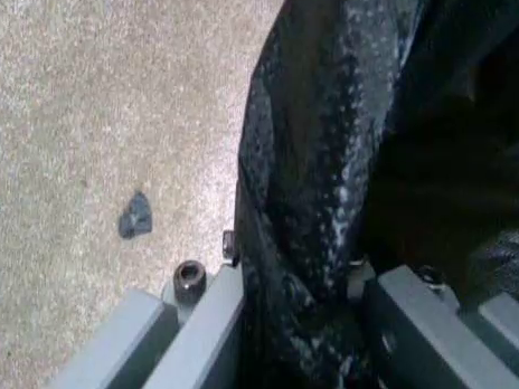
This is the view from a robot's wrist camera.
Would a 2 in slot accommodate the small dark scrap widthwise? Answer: yes
